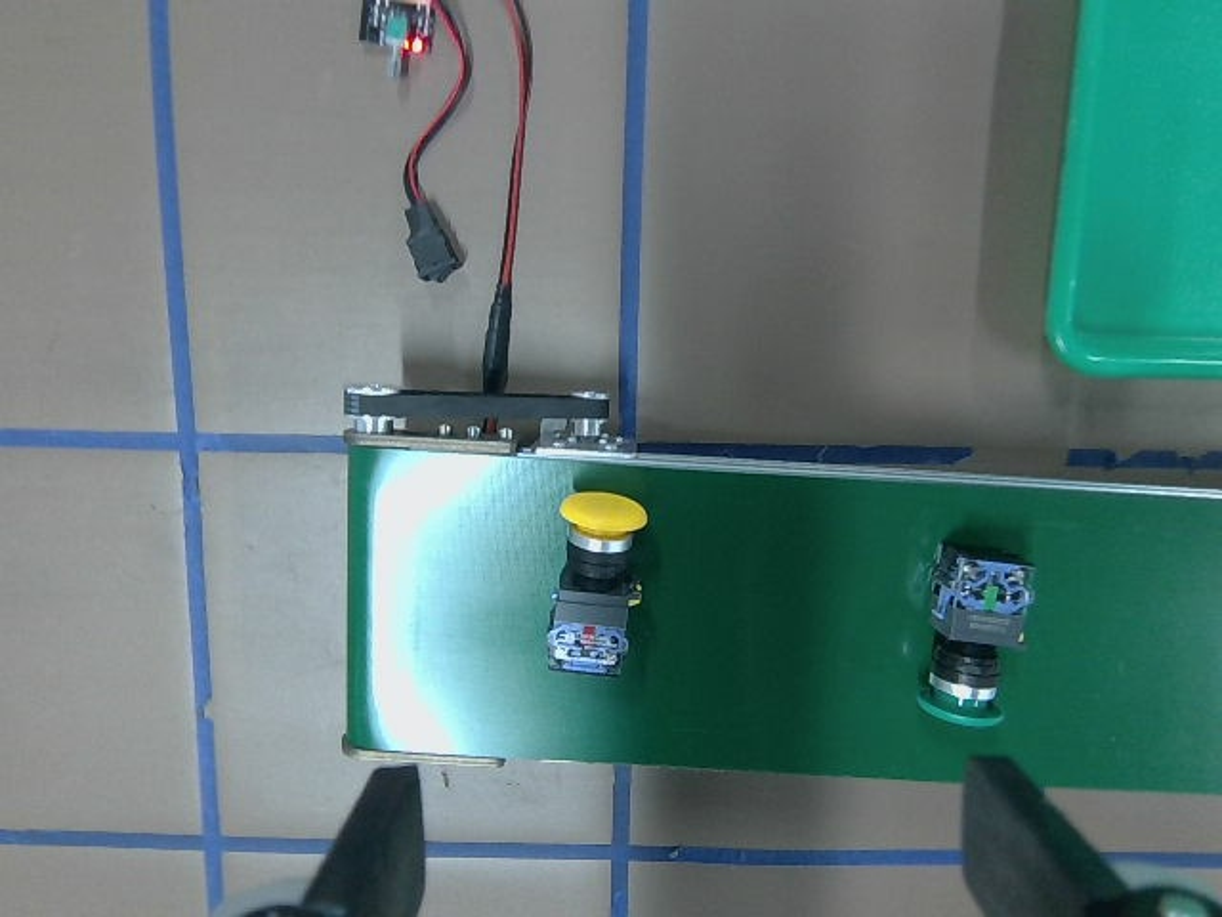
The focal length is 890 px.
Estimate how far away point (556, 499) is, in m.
0.408
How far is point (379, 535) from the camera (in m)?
0.412
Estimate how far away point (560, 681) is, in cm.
42.1
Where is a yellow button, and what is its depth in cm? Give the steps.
Location: (600, 514)
Edge pixels: (560, 509), (647, 521)
Apparent span = √((647 − 560)² + (521 − 509)²) = 88 px
Real span ≈ 4.0 cm
Distance from the camera = focal length × real span ÷ apparent span = 890 × 4.0 ÷ 88 = 40.5 cm
